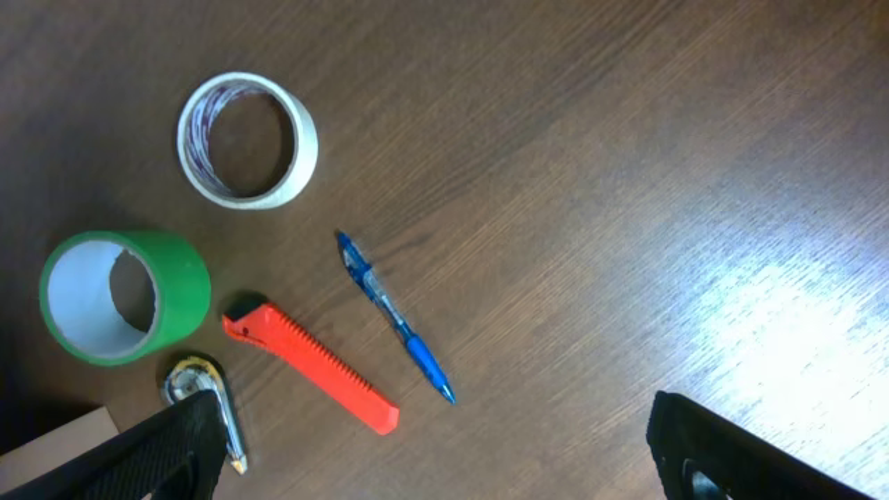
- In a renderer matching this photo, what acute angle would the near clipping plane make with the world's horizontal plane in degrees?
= 7
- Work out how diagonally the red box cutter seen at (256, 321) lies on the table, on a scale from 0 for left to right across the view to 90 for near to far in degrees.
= 33
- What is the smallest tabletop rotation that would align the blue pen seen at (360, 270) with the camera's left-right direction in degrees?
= 55
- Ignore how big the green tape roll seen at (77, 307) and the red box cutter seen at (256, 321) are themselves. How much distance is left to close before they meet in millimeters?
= 15
